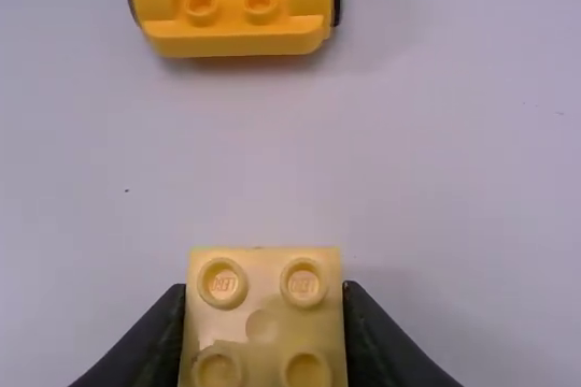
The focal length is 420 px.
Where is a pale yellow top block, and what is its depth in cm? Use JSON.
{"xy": [264, 324], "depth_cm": 8.3}
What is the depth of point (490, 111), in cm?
11.8
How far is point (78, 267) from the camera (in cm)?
11.2
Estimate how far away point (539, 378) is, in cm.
9.1
